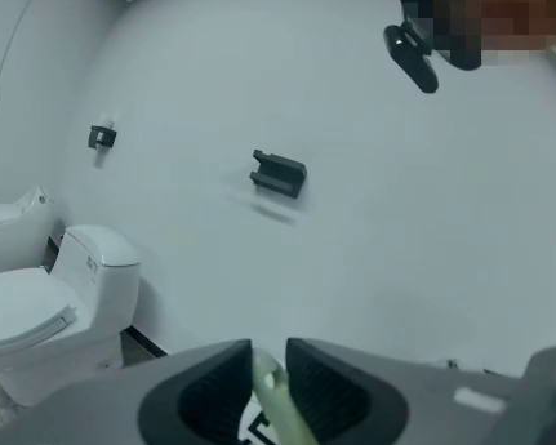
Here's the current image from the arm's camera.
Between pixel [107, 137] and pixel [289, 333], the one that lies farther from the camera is pixel [107, 137].
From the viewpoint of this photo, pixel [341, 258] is 62.7 cm away.
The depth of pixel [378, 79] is 61.4 cm.
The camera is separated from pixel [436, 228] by 55.9 cm.
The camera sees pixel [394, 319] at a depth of 57.4 cm.
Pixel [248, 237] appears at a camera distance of 70.3 cm.
